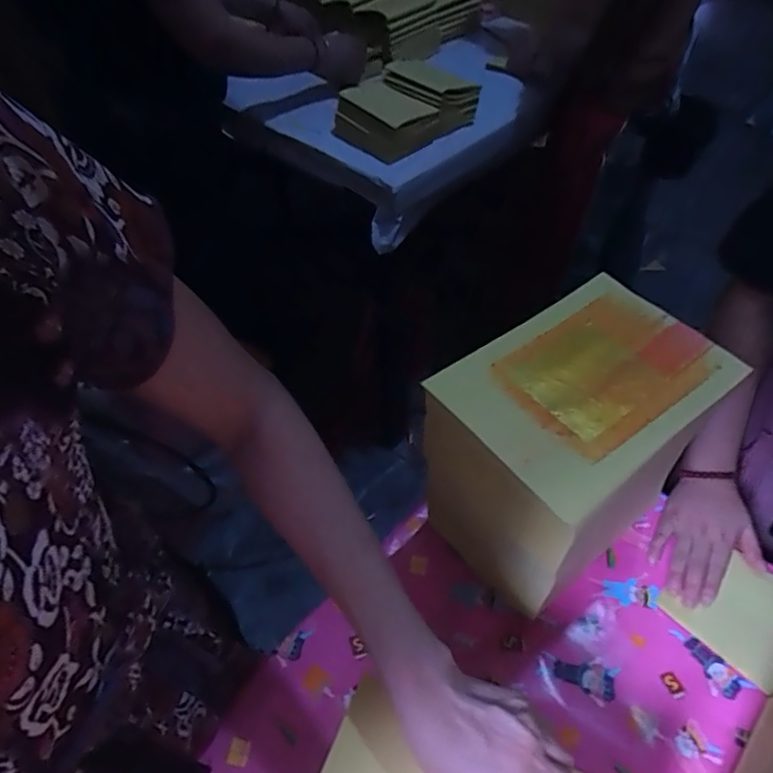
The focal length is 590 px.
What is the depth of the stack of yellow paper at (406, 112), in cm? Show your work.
Edges: (345, 142), (466, 80)
Real size ≈ 25.8 cm
Size in pixels = √((466 - 345)² + (142 - 80)²) = 136 px
Depth = focal length · real size / size in pixels = 590 · 25.8 / 136 = 111.9 cm
